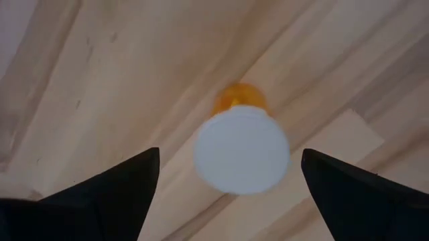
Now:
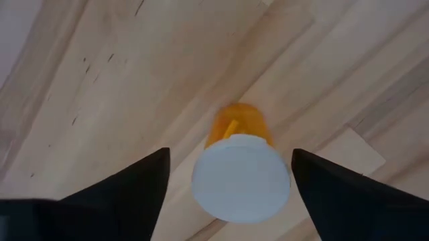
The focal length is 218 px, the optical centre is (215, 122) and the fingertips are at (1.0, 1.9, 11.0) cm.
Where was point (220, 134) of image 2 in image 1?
[222, 110]
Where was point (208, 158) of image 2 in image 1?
[211, 128]
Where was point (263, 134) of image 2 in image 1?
[264, 107]
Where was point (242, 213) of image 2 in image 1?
[242, 184]
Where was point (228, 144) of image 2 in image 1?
[230, 114]
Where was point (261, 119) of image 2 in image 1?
[262, 99]
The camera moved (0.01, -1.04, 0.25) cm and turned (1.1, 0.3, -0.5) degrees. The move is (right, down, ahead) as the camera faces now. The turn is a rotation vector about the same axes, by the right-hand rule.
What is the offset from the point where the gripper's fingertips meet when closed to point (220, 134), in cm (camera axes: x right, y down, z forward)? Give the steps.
In image 1: (222, 110)
Lens distortion: small
With the camera's turn undone = (222, 110) rotated by (-1.1, -0.3, 0.5) degrees = (221, 114)
Shift in y = 114 - 134 = -20 px
Pixels from centre = 114 - 122 = -8 px
Depth = (focal length * move down - pixels from centre * move ahead) / shift = (218 * (-1.04) - (-8) * 0.25) / (-20) = (-226.72 - (-2)) / (-20) = -224.72 / (-20) = 11.2 cm
Right of the camera = (x - centre x) * depth / focal length = (220 - 215) * 11.2 / 218 = 0.3 cm
Down from the camera = (y - centre y) * depth / focal length = (134 - 122) * 11.2 / 218 = 0.6 cm
From the fingertips = (right, down, depth) - fingertips = (0.3, 0.6, 11.2) - (1.0, 1.9, 11.0) = (-0.7, -1.3, 0.2) cm
Between the fingers? maybe
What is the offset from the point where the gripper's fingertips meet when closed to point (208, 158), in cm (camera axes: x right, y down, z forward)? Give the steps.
In image 1: (211, 128)
Lens distortion: small
With the camera's turn undone = (211, 128) rotated by (-1.1, -0.3, 0.5) degrees = (210, 132)
Shift in y = 132 - 158 = -26 px
Pixels from centre = 132 - 122 = 10 px
Depth = (focal length * move down - pixels from centre * move ahead) / shift = (218 * (-1.04) - 10 * 0.25) / (-26) = (-226.72 - 2.5) / (-26) = -229.22 / (-26) = 8.8 cm
Right of the camera = (x - centre x) * depth / focal length = (208 - 215) * 8.8 / 218 = -0.3 cm
Down from the camera = (y - centre y) * depth / focal length = (158 - 122) * 8.8 / 218 = 1.5 cm
From the fingertips = (right, down, depth) - fingertips = (-0.3, 1.5, 8.8) - (1.0, 1.9, 11.0) = (-1.3, -0.4, -2.2) cm
Between the fingers? maybe
